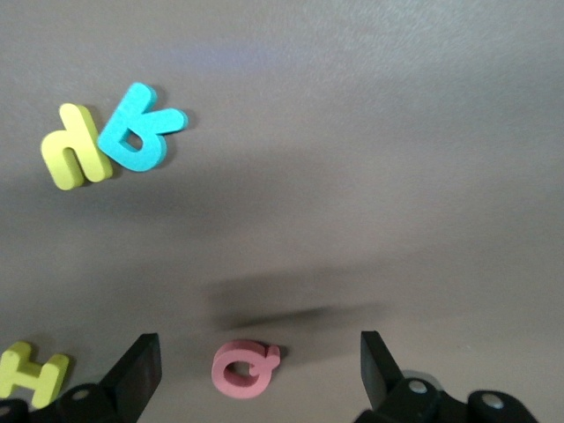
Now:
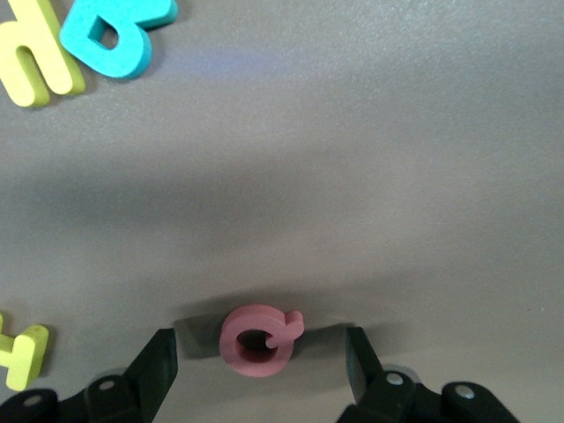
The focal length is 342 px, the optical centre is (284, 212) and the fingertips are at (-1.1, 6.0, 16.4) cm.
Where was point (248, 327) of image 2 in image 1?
[235, 359]
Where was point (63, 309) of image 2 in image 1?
[82, 341]
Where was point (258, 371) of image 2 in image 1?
[243, 394]
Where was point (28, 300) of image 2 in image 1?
[53, 333]
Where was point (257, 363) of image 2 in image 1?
[243, 387]
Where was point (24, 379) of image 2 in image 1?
[46, 400]
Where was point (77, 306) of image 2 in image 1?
[94, 337]
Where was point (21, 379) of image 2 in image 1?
[44, 400]
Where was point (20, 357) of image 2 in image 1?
[45, 381]
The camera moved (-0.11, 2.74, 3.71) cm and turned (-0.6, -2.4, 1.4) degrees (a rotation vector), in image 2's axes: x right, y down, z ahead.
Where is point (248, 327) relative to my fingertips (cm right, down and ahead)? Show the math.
In image 1: (235, 359)
Lens distortion: small
With the camera's turn undone = (235, 359) rotated by (0.6, 2.4, -1.4) degrees = (253, 355)
Disparity in y = 355 − 327 = 28 px
Pixels from centre = 355 − 212 = 143 px
Depth = (focal length × move down − pixels from centre × move ahead) ÷ disparity = (342 × 2.74 − 143 × 3.71) ÷ 28 = (937.08 − 530.53) ÷ 28 = 406.55 ÷ 28 = 14.5 cm
Right of the camera = (x − centre x) × depth ÷ focal length = (248 − 284) × 14.5 ÷ 342 = -1.5 cm
Down from the camera = (y − centre y) × depth ÷ focal length = (327 − 212) × 14.5 ÷ 342 = 4.9 cm
From the fingertips = (right, down, depth) − fingertips = (-1.5, 4.9, 14.5) − (-1.1, 6.0, 16.4) = (-0.4, -1.1, -1.9) cm
Between the fingers? maybe
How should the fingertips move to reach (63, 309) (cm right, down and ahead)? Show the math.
In image 1: (82, 341)
Lens distortion: small
With the camera's turn undone = (82, 341) rotated by (0.6, 2.4, -1.4) degrees = (105, 339)
Disparity in x = 105 − 63 = 42 px
Pixels from centre = 105 − 284 = -179 px
Depth = (focal length × move right − pixels from centre × move ahead) ÷ disparity = (342 × (-0.11) − (-179) × 3.71) ÷ 42 = (-37.62 − (-664.09)) ÷ 42 = 626.47 ÷ 42 = 14.9 cm
Right of the camera = (x − centre x) × depth ÷ focal length = (63 − 284) × 14.9 ÷ 342 = -9.6 cm
Down from the camera = (y − centre y) × depth ÷ focal length = (309 − 212) × 14.9 ÷ 342 = 4.2 cm
From the fingertips = (right, down, depth) − fingertips = (-9.6, 4.2, 14.9) − (-1.1, 6.0, 16.4) = (-8.5, -1.8, -1.5) cm
Between the fingers? no
